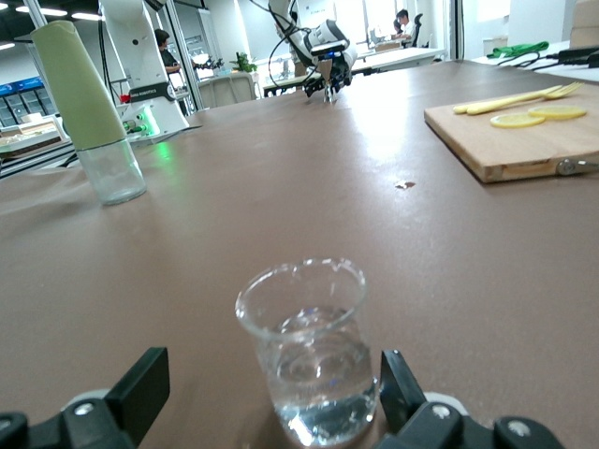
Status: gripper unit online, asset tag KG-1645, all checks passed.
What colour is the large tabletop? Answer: The tabletop is brown.
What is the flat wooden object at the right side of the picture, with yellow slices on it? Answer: A cutting board
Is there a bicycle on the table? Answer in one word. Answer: No
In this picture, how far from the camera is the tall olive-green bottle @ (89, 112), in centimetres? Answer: Looks like 47.2cm.
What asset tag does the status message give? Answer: The asset tag is KG-1645.
